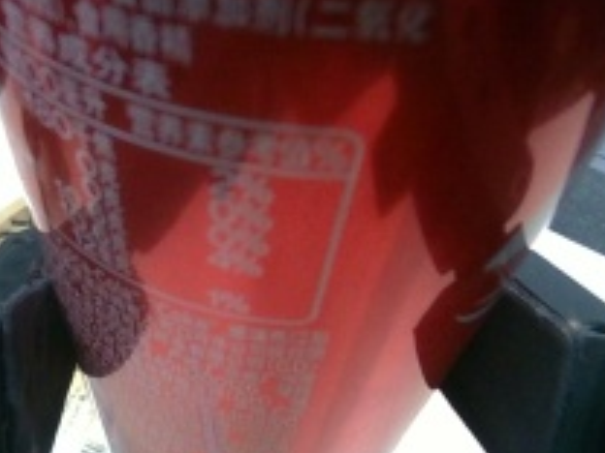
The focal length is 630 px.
Along the viewing direction, how far away is the surface at (x=33, y=332)? A rough figure will do.
=> Approximately 3 in
How far is the can at pixel (x=277, y=193) from where the picture was taken? A rough figure will do.
=> Approximately 2 in
Hey, which is nearer the camera, the surface at (x=580, y=196) or the surface at (x=277, y=355)?
=> The surface at (x=277, y=355)
Could you figure out which of the surface at (x=315, y=137) and the surface at (x=370, y=402) is farther away?
=> The surface at (x=370, y=402)
So which is further, the surface at (x=423, y=132) or the surface at (x=27, y=280)?
=> The surface at (x=27, y=280)
Length of the straight line joining the can at pixel (x=277, y=193) and the surface at (x=580, y=196)? A rough figure will do.
=> Approximately 63 in
